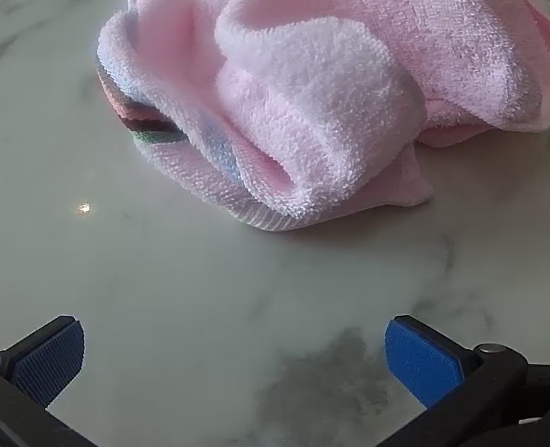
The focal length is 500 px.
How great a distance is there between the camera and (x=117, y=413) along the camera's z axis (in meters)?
0.153

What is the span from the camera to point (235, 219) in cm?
20.0

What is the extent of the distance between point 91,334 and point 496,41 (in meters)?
0.187

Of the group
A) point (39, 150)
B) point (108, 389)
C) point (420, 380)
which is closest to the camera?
point (420, 380)

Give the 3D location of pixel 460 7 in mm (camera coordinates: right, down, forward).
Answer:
(73, -82, 171)

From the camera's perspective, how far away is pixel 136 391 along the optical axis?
158 millimetres

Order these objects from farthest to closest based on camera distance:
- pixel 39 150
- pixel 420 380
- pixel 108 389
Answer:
pixel 39 150 > pixel 108 389 > pixel 420 380

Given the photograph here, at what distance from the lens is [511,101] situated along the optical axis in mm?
175

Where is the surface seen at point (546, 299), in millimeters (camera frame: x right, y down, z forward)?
(114, 31, 185)

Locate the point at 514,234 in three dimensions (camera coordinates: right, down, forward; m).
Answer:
(0.105, 0.005, 0.203)

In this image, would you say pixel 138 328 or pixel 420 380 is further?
pixel 138 328

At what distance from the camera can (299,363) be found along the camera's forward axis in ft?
0.549

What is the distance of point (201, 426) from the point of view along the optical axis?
0.153 m

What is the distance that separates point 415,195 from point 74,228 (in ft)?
0.464

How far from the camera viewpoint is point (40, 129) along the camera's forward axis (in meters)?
0.224

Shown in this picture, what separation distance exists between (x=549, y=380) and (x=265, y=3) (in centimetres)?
16.4

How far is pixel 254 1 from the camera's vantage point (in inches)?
7.24

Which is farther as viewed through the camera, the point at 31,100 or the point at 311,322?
the point at 31,100

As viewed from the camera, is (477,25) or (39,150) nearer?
(477,25)

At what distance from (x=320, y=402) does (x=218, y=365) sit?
0.037m

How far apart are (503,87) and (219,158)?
0.113 metres

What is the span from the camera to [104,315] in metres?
0.174

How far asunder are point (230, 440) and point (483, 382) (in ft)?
0.305
